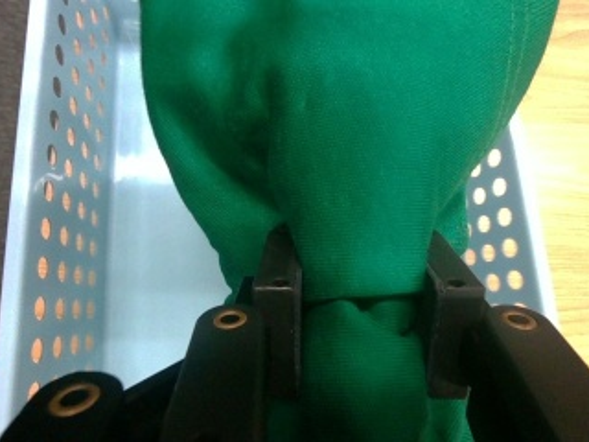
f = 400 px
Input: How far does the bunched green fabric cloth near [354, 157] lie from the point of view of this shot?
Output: 3.1 in
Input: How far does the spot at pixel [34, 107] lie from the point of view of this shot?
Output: 6.1 in
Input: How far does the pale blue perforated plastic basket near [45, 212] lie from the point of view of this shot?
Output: 6.2 in
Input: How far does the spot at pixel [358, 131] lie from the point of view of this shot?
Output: 3.1 in
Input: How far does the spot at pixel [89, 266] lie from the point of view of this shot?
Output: 7.8 in
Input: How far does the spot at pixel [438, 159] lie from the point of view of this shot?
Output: 3.2 in
